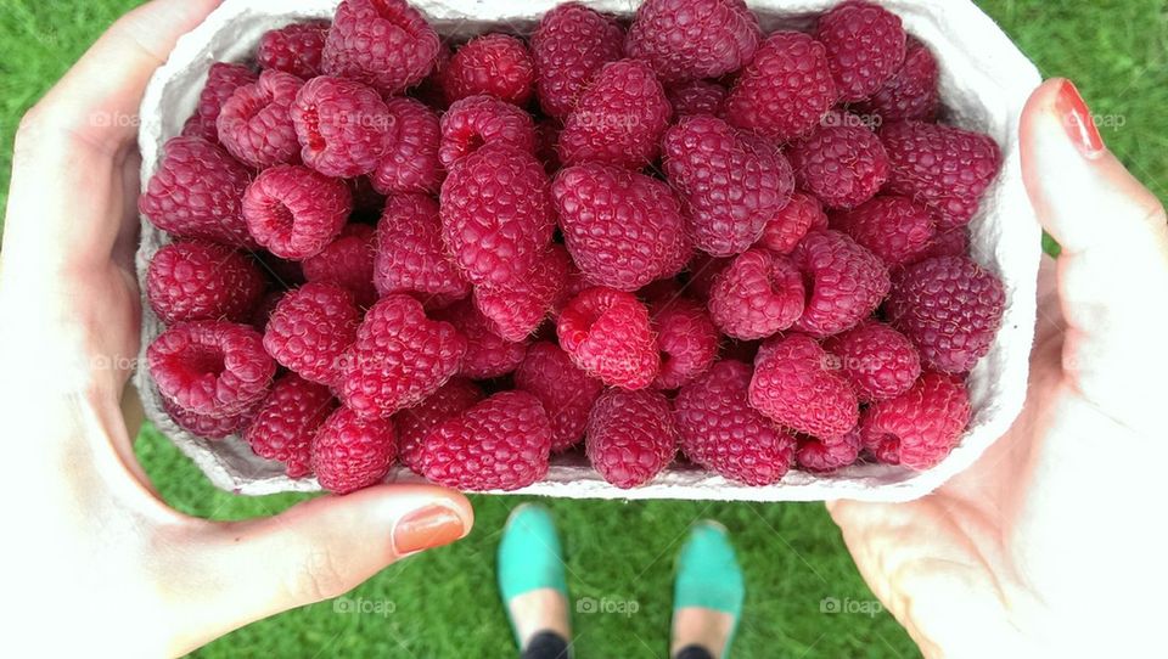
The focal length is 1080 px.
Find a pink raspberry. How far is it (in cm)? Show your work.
Position in the image: (724, 182)
Edges: (681, 119), (759, 236)
Apparent size = sqrt((759 - 681)^2 + (236 - 119)^2) = 141 px
Actual size: about 2.4 cm
Depth = focal length * actual size / apparent size = 1080 * 2.4 / 141 = 18.4 cm
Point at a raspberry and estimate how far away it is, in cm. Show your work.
Position in the image: (497, 214)
Edges: (493, 283), (500, 145)
Apparent size = sqrt((500 - 493)^2 + (283 - 145)^2) = 138 px
Actual size: about 2.4 cm
Depth = focal length * actual size / apparent size = 1080 * 2.4 / 138 = 18.8 cm
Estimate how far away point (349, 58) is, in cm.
19.3
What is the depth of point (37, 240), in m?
0.216
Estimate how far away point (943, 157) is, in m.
0.205
